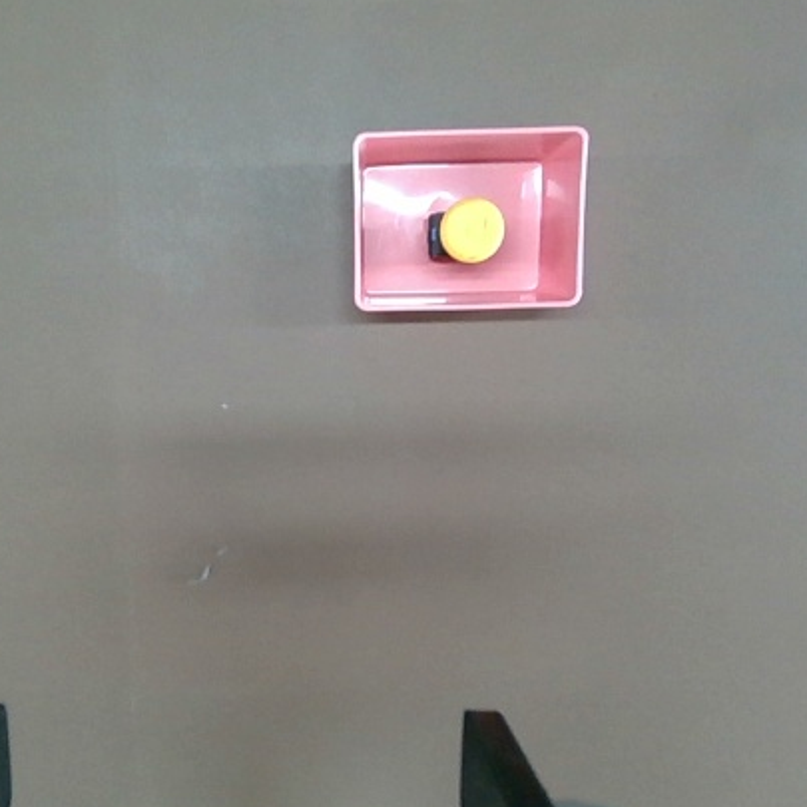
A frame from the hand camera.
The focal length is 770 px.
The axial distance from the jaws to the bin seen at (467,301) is 37 cm.
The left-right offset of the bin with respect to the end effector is 13 cm right.
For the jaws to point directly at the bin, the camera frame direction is up.
